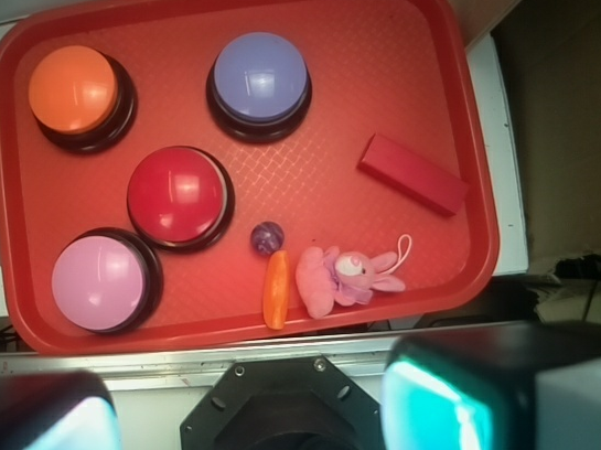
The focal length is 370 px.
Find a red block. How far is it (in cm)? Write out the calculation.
Location: (410, 173)
Opposite edges: (365, 148), (462, 203)
Size in pixels = √((462 − 365)² + (203 − 148)²) = 112 px
Physical size ≈ 9.2 cm
Depth = focal length × physical size ÷ size in pixels = 370 × 9.2 ÷ 112 = 30.4 cm
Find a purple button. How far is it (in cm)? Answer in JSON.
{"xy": [260, 75], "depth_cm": 26.3}
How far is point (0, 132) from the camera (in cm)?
28.3
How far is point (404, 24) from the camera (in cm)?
30.2
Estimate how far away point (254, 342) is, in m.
0.288
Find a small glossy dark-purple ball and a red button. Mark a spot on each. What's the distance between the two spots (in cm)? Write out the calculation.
Small glossy dark-purple ball: pixel (267, 236), depth ≈ 27.6 cm
Red button: pixel (178, 192), depth ≈ 26.3 cm
Difference across the image ≈ 7.2 cm
Depth difference = 27.6 − 26.3 = 1.3 cm
Total distance = √(difference across the image² + depth difference²) = √(7.2² + 1.3²) = 7.3 cm
